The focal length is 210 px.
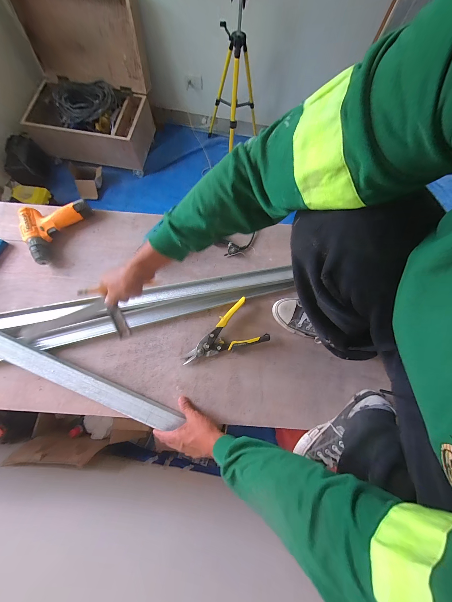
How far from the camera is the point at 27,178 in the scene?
138.7cm

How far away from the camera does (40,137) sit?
129.3cm

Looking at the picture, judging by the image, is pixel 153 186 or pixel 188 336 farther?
pixel 153 186

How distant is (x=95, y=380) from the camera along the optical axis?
0.53 metres

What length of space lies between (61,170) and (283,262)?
175.9cm

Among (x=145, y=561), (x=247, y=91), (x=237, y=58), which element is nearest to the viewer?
(x=145, y=561)

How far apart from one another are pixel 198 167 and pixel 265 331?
1.55m

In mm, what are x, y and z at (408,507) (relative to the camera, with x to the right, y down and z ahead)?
(189, 214, 220)

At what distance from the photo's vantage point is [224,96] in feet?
4.32

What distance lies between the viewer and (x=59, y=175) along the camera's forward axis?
1.49 meters

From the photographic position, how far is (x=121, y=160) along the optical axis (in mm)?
1461

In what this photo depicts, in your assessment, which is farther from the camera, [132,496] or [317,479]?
[132,496]

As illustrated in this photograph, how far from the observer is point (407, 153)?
0.16 metres

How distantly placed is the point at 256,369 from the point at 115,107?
174.3 cm

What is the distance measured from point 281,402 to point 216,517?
598 millimetres

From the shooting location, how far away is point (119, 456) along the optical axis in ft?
3.03

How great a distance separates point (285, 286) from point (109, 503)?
0.93 m

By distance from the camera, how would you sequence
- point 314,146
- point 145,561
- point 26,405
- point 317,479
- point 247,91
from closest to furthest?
1. point 314,146
2. point 317,479
3. point 26,405
4. point 145,561
5. point 247,91

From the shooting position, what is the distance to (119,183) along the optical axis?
157.9 cm

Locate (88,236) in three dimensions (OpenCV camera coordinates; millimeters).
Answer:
(-432, -202, 663)

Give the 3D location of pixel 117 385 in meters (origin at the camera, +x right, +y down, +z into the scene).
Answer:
(-0.275, 0.215, 0.539)

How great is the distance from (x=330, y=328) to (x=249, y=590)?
0.79 metres

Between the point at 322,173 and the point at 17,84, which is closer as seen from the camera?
the point at 322,173
